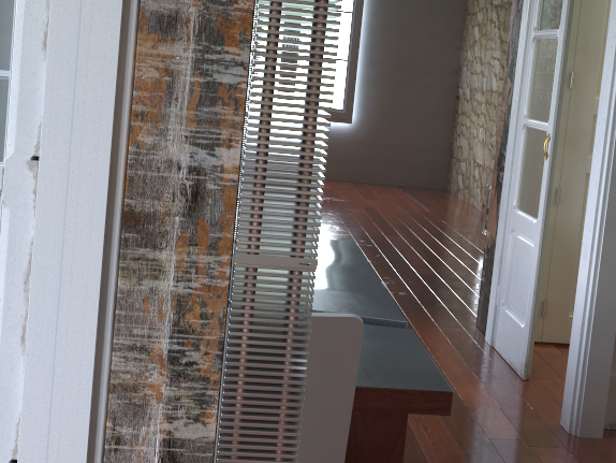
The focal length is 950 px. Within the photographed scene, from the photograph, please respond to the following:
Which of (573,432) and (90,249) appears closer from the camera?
(90,249)

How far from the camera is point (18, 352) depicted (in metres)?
1.35

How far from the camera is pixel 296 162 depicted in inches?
50.4

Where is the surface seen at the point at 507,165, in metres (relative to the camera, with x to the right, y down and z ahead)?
(1.02, -0.33, 4.82)

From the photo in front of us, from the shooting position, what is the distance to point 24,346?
134 cm

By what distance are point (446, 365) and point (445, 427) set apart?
786mm

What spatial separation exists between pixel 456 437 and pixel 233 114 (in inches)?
104

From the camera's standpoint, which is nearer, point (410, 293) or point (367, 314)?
point (367, 314)

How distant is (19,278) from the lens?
1326mm

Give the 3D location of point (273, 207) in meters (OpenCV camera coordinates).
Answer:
(-0.05, -0.03, 1.32)

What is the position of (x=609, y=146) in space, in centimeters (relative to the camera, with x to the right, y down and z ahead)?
(115, -32, 360)

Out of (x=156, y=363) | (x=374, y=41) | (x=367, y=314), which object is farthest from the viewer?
(x=374, y=41)

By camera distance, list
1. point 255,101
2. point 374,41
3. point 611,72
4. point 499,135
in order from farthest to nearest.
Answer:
point 374,41, point 499,135, point 611,72, point 255,101

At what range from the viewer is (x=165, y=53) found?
1264 mm

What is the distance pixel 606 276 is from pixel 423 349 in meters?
1.51

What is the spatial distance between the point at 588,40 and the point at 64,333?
4020mm

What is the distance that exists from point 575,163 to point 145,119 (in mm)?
3954

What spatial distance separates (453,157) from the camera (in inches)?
435

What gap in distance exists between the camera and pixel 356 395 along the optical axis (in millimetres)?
2149

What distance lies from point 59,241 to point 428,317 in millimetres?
4221

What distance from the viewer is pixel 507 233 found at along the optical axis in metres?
4.79

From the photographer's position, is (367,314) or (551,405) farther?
(551,405)

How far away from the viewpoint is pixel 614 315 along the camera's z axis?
372 cm
